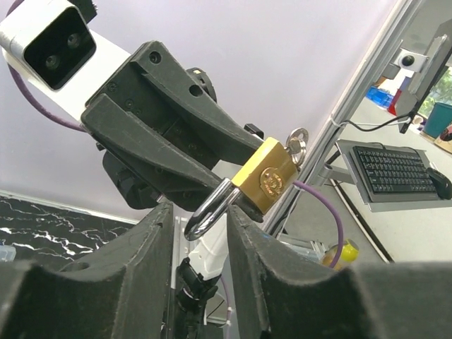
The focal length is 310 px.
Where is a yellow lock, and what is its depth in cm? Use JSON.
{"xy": [267, 174], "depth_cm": 15.7}
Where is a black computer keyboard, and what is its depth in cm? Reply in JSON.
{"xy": [392, 169], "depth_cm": 79.3}
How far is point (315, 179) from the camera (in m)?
0.861
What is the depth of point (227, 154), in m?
0.214
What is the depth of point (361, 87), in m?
0.721
